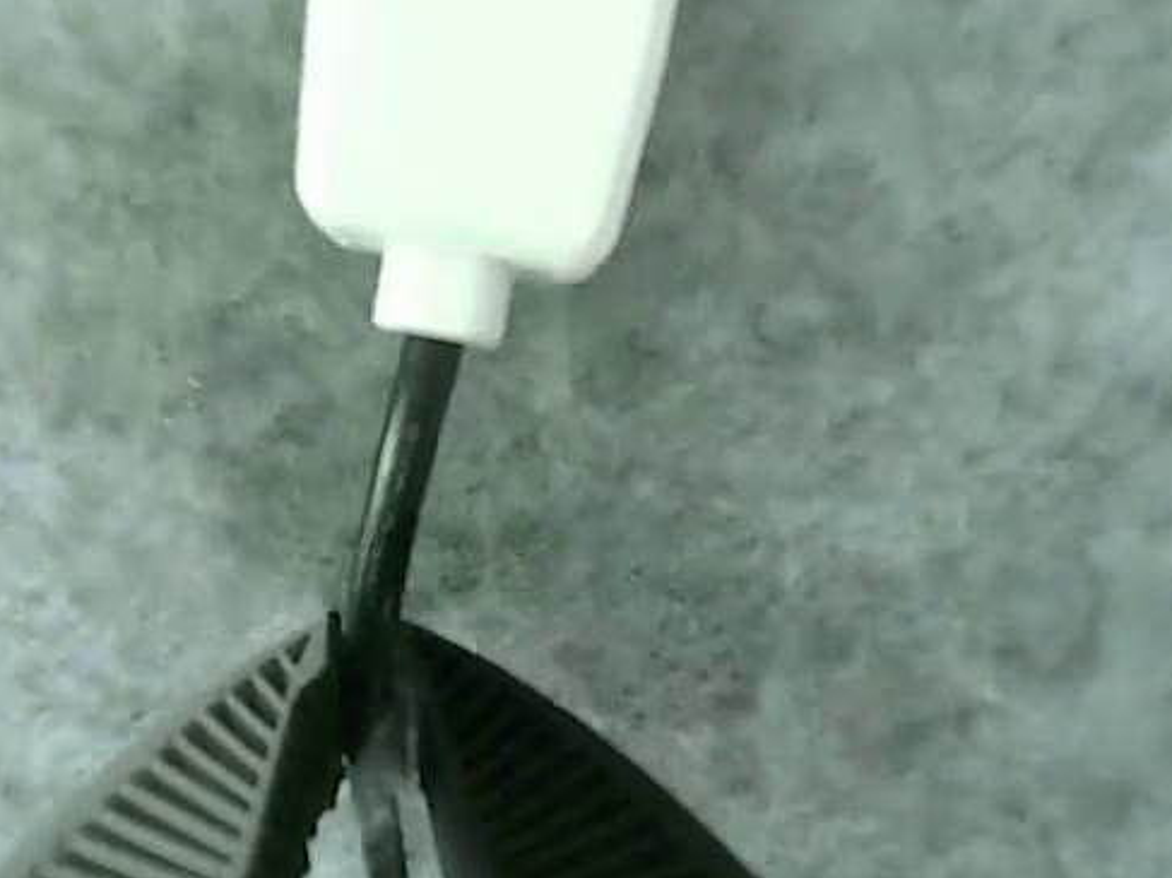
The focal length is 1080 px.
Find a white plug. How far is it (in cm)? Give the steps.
Pixel: (484, 32)
Edge pixels: (301, 94), (648, 129)
Apparent size = √((648 − 301)² + (129 − 94)²) = 349 px
Physical size ≈ 3.1 cm
Distance from the camera = focal length × physical size ÷ apparent size = 1080 × 3.1 ÷ 349 = 9.6 cm
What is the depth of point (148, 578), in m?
0.130
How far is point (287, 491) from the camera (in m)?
0.127
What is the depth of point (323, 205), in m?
0.098
